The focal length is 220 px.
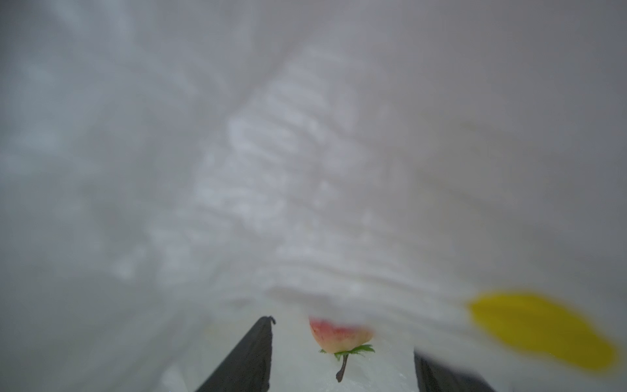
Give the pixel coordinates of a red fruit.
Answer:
(339,332)

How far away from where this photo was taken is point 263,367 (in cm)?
8.3

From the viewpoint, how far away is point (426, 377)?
0.074m

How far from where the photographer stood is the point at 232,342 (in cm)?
21.6

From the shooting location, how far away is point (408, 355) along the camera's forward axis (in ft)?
0.514

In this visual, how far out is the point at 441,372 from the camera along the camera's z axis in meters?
0.064

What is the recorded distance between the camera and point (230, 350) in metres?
0.217

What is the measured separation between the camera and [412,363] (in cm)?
15.4

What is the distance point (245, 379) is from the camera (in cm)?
6.8

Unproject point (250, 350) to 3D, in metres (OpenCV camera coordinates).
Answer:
(-0.024, 0.047, 0.073)
